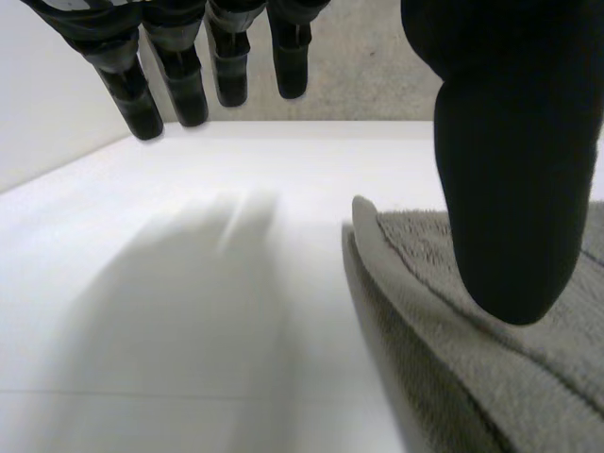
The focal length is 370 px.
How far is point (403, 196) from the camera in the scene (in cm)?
28.2

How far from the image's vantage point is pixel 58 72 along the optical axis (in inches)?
15.19

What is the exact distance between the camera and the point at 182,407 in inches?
5.06

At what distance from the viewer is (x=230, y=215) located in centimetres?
26.0

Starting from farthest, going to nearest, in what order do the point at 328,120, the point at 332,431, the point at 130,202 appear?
the point at 328,120 > the point at 130,202 > the point at 332,431

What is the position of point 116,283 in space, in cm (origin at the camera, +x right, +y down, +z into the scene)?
(-9.8, 2.8, 19.4)

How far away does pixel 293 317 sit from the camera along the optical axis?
16.6 centimetres

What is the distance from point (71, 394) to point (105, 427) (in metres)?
0.023

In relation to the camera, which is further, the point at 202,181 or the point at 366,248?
the point at 202,181

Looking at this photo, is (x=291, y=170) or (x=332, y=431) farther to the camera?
(x=291, y=170)

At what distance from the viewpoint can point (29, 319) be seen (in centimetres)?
17.2

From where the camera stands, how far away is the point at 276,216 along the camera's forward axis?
0.256m

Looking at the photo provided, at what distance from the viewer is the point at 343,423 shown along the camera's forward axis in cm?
12.2

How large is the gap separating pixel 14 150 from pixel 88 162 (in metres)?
0.071

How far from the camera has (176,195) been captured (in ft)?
0.982

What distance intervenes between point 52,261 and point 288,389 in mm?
168

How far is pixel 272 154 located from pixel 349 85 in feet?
0.822

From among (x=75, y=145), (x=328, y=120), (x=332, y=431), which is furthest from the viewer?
(x=328, y=120)

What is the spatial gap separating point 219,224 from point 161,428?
0.146m

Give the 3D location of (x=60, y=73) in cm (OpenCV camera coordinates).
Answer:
(-25.6, -16.5, 38.7)

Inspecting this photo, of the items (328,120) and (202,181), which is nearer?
(202,181)

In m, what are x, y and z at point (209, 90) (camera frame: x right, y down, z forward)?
(-0.151, -0.224, 0.593)

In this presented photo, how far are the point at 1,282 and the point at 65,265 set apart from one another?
0.031 m
